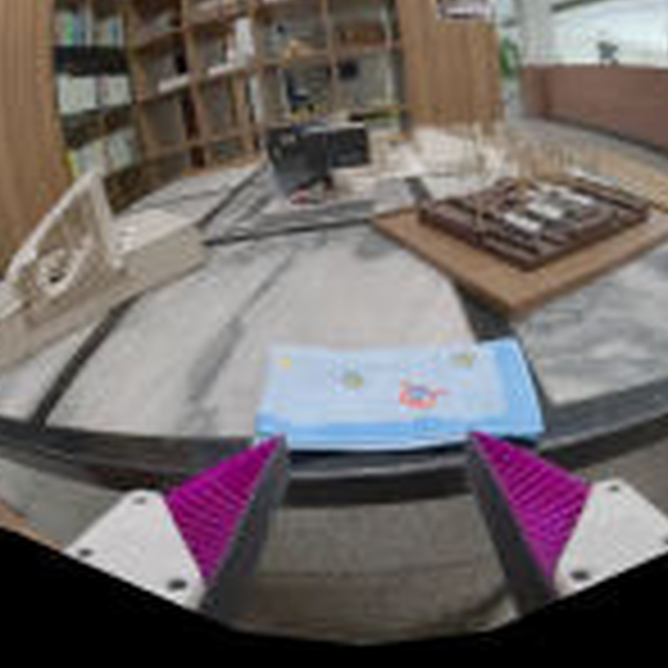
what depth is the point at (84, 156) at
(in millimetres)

Looks like 2031 mm.

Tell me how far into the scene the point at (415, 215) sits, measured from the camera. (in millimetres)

Its depth is about 773 mm.

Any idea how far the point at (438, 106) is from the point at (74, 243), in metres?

Close to 2.643 m.

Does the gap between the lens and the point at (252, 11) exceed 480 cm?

no

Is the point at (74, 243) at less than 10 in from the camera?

no

